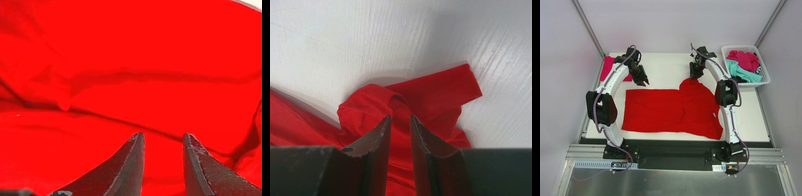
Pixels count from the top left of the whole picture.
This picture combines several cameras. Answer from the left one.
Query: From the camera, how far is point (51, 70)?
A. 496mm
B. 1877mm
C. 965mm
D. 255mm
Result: D
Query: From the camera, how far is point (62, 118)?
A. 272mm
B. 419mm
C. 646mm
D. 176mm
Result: A
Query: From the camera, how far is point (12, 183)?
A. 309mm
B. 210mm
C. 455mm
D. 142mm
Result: A
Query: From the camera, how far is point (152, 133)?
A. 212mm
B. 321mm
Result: B
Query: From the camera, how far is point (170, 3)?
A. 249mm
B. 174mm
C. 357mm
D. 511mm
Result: A
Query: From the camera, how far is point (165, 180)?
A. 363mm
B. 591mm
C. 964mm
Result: A
